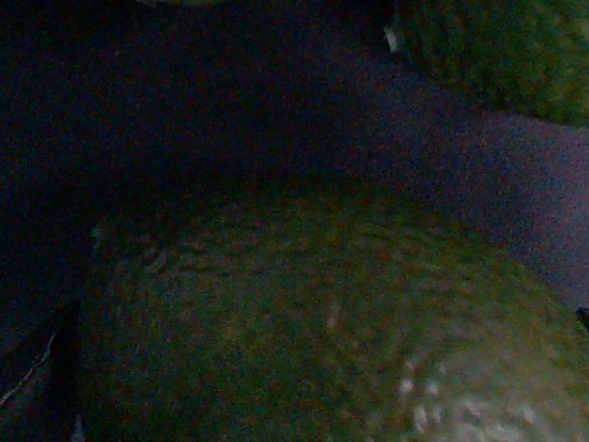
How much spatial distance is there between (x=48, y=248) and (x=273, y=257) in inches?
2.59

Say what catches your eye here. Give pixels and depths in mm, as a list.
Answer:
- dark shelf (251,117): 112 mm
- avocado (352,365): 63 mm

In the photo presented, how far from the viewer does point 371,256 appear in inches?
2.74

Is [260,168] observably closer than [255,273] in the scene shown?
No

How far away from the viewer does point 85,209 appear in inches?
4.54

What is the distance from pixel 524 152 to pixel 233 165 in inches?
2.18

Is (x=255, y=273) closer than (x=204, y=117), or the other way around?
(x=255, y=273)

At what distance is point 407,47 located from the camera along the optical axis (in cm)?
8.9

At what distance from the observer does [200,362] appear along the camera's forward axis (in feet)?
0.220

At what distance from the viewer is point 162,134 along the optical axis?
114 mm

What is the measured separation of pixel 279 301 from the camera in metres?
0.067

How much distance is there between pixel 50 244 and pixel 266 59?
2.24 inches

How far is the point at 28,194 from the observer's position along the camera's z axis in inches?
4.56

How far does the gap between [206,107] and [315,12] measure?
28mm

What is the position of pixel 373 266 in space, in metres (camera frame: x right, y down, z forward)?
(0.009, 0.005, 0.069)

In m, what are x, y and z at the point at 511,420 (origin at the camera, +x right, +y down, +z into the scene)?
(0.023, 0.021, 0.062)

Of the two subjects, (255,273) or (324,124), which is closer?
(255,273)

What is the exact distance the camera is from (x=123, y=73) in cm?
11.3
